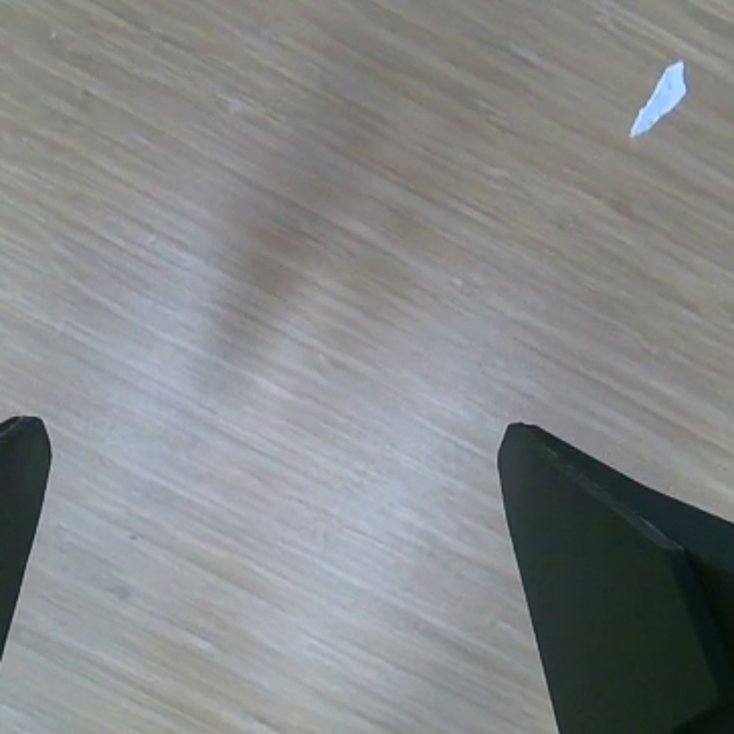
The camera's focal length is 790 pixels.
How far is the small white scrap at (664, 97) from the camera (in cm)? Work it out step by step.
True span ≈ 2.7 cm
Edges: (640, 136), (684, 68)
Apparent span = √((684 - 640)² + (136 - 68)²) = 81 px
Distance from the camera = focal length × true span / apparent span = 790 × 2.7 / 81 = 26.3 cm
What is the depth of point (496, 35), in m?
0.276
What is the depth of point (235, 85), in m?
0.284
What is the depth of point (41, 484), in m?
0.152
